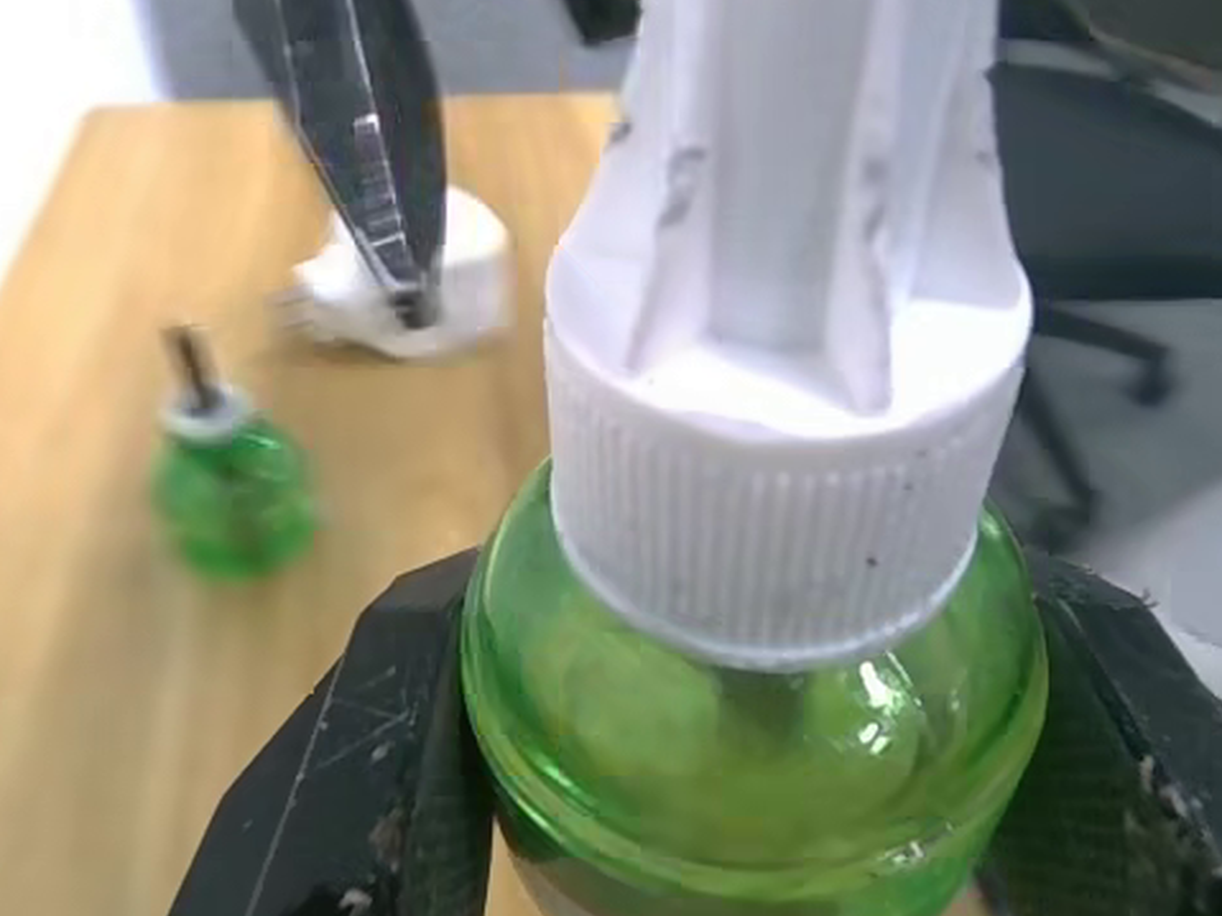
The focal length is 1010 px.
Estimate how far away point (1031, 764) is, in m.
0.074
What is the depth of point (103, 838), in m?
0.220
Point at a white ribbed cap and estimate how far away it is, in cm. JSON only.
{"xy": [789, 322], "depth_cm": 5.4}
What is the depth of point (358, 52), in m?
0.097
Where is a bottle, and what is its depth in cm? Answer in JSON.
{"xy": [751, 644], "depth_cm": 5.7}
